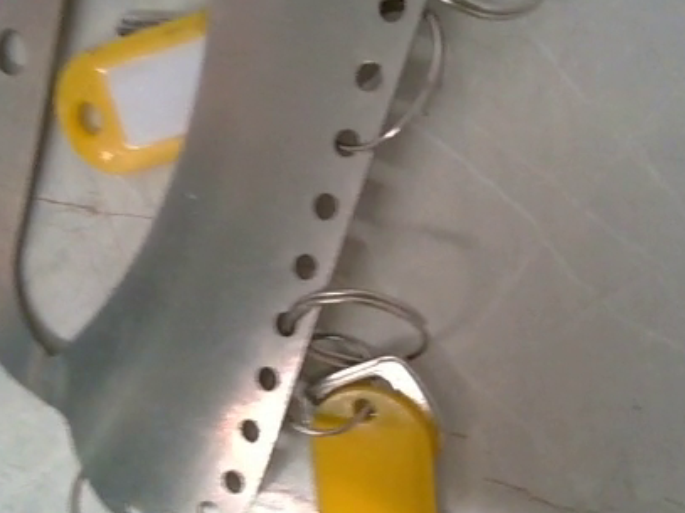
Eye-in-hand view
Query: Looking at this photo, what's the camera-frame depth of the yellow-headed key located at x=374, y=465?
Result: Roughly 110 mm.
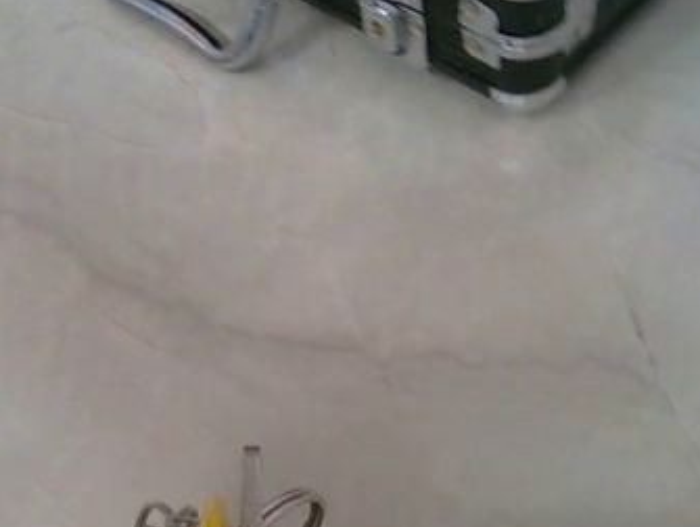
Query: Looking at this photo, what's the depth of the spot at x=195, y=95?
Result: Roughly 316 mm.
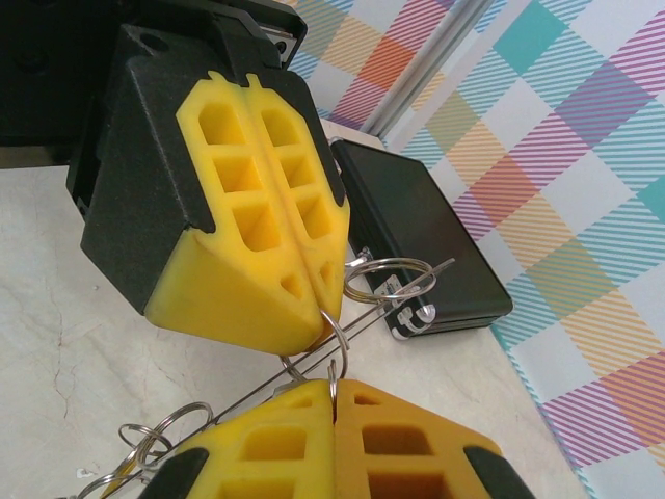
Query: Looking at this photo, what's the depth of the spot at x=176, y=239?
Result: Roughly 81 mm.
